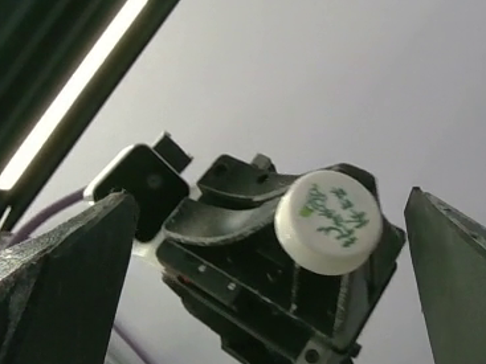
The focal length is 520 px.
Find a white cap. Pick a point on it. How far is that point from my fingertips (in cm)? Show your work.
Where the fingertips would meet: at (271, 201), depth ≈ 14.9 cm
White cap: at (327, 223), depth ≈ 14.7 cm
Ahead = object depth - fingertip depth = 14.7 - 14.9 = -0.2 cm
Right of the fingertips ≈ 1.6 cm
Down from the fingertips ≈ 0.6 cm
Distance = √(ahead² + right² + down²) = √((-0.2)² + 1.6² + 0.6²) = 1.7 cm
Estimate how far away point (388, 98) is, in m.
0.740
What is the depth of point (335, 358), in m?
0.215
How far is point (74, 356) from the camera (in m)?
0.104
